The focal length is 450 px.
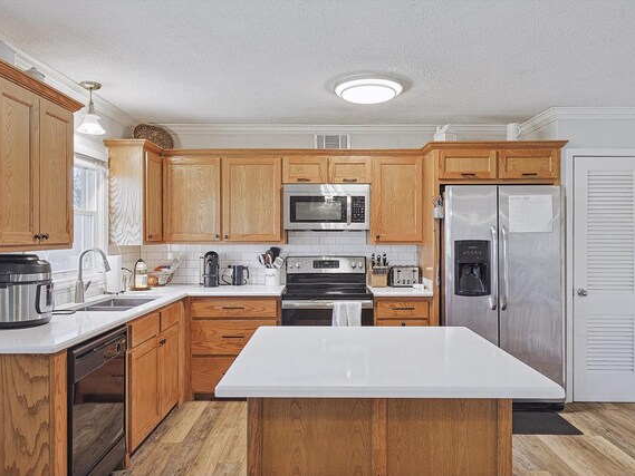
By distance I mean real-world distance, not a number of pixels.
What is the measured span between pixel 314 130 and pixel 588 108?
7.68 ft

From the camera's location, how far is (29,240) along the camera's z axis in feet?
7.17

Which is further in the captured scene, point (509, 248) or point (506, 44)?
point (509, 248)

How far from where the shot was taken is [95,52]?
2637 millimetres

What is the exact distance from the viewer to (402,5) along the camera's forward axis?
2.08 metres

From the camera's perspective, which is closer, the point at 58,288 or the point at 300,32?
the point at 300,32

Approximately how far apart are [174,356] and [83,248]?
108 centimetres

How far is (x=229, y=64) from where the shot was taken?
279 centimetres

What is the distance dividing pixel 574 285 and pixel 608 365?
27.7 inches

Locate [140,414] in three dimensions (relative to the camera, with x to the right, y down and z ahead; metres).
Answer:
(-1.10, 1.10, 2.79)

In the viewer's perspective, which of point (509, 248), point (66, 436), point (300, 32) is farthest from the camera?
point (509, 248)

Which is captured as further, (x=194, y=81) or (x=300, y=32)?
(x=194, y=81)

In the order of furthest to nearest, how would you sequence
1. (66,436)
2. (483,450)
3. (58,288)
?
(58,288)
(66,436)
(483,450)

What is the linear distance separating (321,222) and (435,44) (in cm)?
186

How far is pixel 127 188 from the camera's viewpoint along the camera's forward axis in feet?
12.1

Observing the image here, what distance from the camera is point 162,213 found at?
403 cm

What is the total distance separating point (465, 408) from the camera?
1.54 meters

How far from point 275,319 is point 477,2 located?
2.65m

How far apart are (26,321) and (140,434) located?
106 cm

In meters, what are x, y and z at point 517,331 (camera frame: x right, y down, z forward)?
(1.56, 0.73, 3.51)

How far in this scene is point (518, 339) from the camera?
352 centimetres

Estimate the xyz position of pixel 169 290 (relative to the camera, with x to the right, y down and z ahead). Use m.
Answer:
(-1.27, 0.45, 3.85)

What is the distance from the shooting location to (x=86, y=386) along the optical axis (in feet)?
7.01
